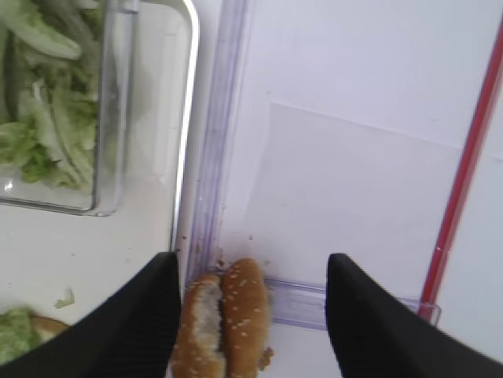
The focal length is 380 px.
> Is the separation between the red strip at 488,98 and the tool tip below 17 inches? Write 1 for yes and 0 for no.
1
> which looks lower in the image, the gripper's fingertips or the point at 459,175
the gripper's fingertips
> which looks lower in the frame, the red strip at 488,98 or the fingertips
the fingertips
